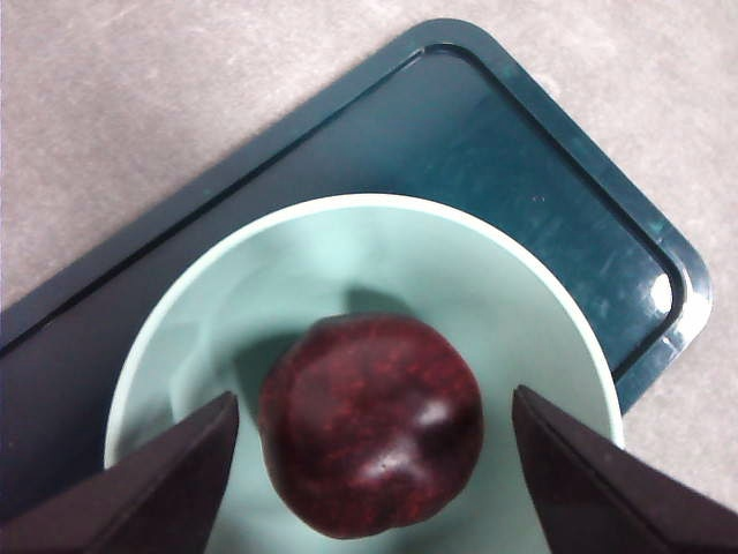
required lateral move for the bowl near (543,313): right
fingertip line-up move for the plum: left: 0.2 cm and down: 0.2 cm
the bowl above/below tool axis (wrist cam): up: 1.2 cm
